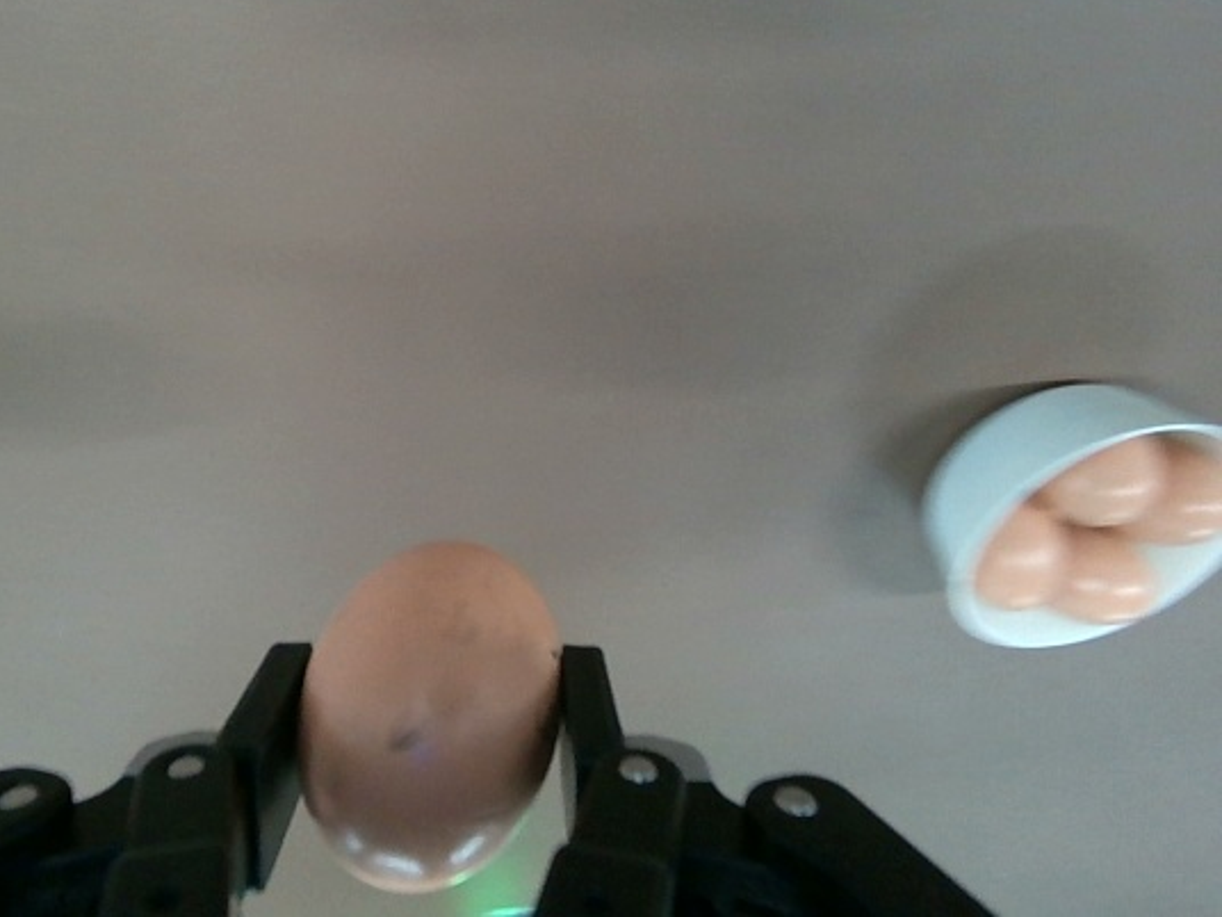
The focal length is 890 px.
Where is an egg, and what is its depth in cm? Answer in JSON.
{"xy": [432, 710], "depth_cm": 12.7}
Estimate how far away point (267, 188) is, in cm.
26.3
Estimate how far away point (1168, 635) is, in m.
0.455
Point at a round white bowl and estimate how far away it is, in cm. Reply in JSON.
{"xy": [1072, 507], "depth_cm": 31.8}
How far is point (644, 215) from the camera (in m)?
0.284
